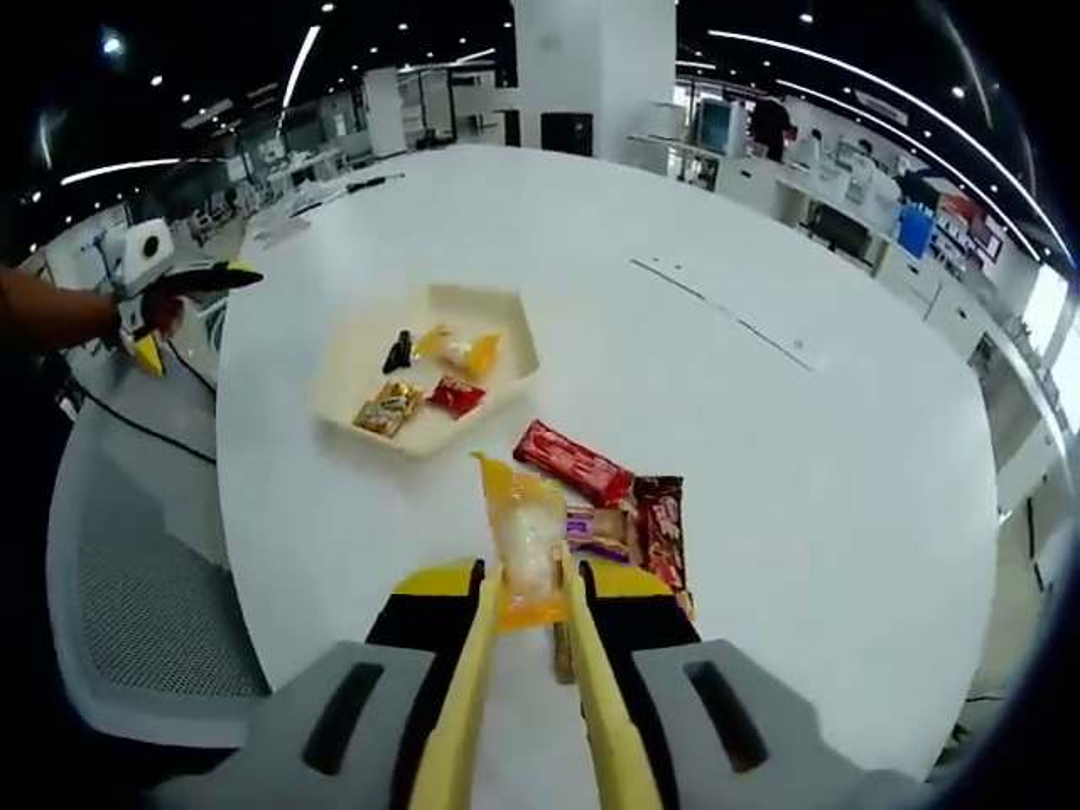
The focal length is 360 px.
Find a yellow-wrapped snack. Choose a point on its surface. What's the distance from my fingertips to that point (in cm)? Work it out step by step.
Where the fingertips would meet: at (565, 551), depth ~ 12.8 cm
Yellow-wrapped snack: at (527, 507), depth ~ 13.2 cm
Ahead = object depth - fingertip depth = 13.2 - 12.8 = 0.4 cm
Right of the fingertips ~ -1.5 cm
Down from the fingertips ~ -1.7 cm
Total distance = sqrt(ahead**2 + right**2 + down**2) = sqrt(0.4**2 + (-1.5)**2 + (-1.7)**2) = 2.3 cm
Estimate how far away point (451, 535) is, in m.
0.22
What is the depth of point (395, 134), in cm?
428.2
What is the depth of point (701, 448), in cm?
26.2
